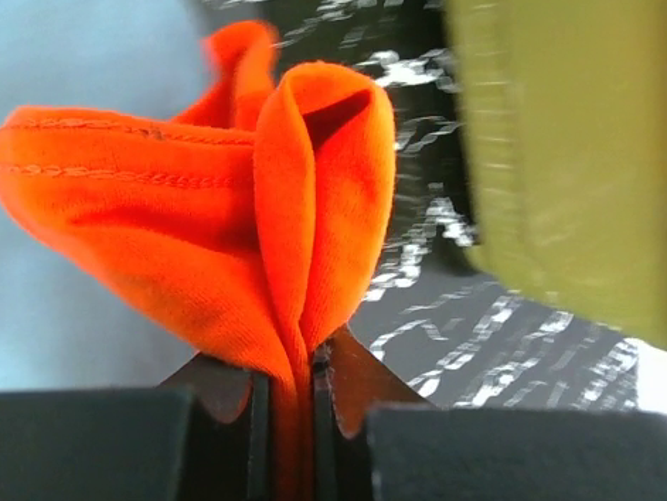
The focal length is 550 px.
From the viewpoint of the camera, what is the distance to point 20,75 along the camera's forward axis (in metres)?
0.194

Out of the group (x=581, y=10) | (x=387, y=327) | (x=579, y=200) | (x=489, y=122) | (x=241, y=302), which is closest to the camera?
(x=241, y=302)

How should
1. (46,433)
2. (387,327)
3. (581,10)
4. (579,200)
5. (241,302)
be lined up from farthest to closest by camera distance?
(387,327)
(579,200)
(581,10)
(241,302)
(46,433)

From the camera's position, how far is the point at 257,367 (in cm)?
9.4

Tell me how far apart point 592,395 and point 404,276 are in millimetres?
361

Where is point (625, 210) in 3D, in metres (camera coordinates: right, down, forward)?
(0.157, -0.022, 0.304)

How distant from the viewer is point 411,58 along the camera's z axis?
36.3cm

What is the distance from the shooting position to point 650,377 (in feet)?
2.266

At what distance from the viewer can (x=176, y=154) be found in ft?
0.356

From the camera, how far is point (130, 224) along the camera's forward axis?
0.106 m

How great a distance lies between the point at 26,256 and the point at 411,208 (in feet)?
0.842

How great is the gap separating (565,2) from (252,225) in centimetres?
25.1

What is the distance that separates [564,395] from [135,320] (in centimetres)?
49.4

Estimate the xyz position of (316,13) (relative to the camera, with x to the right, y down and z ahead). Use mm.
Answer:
(-10, -136, 311)

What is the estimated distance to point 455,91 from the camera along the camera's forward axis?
0.394 meters

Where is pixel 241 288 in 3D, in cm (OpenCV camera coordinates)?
(-1.7, 0.7, 10.1)

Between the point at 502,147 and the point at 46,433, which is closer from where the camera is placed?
the point at 46,433

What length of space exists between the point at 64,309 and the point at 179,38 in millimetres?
121

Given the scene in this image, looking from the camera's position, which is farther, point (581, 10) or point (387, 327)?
point (387, 327)

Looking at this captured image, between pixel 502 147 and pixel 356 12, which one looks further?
pixel 502 147

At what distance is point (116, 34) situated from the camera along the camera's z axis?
0.693 feet

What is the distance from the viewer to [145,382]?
24.6cm

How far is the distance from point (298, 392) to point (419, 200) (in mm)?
314
